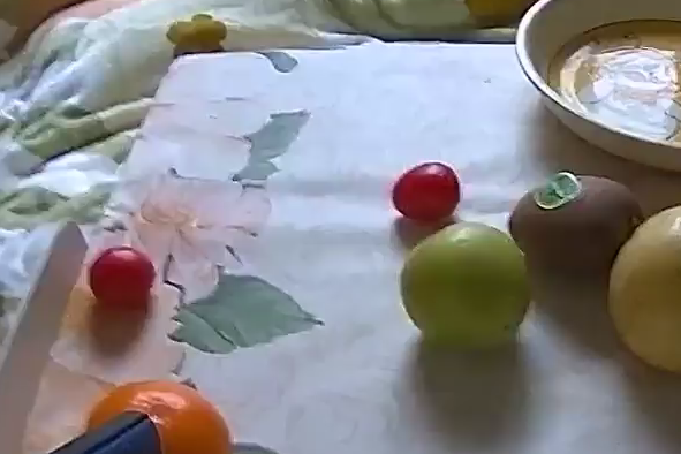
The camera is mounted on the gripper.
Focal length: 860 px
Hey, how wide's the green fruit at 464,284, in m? 0.052 metres
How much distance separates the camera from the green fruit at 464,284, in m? 0.346 metres
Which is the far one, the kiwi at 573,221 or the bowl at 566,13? the bowl
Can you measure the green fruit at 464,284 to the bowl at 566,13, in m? 0.262 metres
